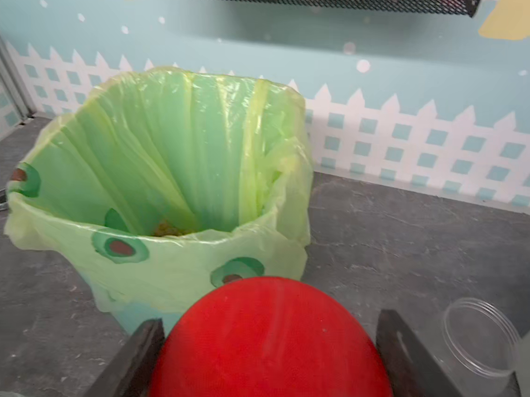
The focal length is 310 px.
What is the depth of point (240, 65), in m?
0.604
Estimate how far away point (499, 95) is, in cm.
50.9
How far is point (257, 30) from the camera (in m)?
0.559
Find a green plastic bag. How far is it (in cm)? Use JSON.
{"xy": [181, 149], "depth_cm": 38.9}
